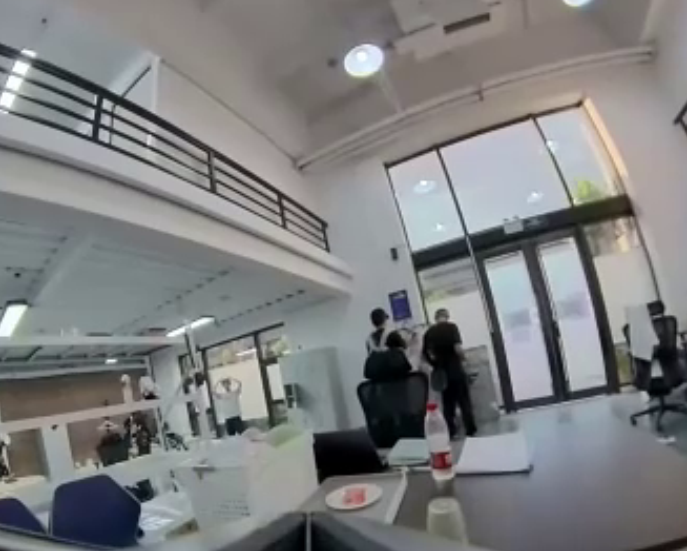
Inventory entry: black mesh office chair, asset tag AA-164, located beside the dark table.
Input: Estimate how far from the lens point column 494, row 287 is. [cm] Tell me briefly.
Output: About 451 centimetres from the camera.
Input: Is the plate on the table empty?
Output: No, the plate is not empty, as there is something reddish on it.
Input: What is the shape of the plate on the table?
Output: The plate is round.
Input: Estimate how far from the lens point column 452, row 299 is. [cm] Tell me briefly.
Output: 469 centimetres from the camera.
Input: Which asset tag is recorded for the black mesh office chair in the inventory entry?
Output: The recorded asset tag is AA-164.
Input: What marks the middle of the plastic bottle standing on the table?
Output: A red label is wrapped around the middle of the bottle.
Input: Please compare point column 606, row 333 and the cup at column 446, row 520 and say which is nearer to the camera. Answer in a sentence.
Output: The cup at column 446, row 520 is closest.
Input: What depth would a depth sensor at the camera report for point column 267, row 148? [cm] Tell me briefly.
Output: Maybe 479 centimetres.
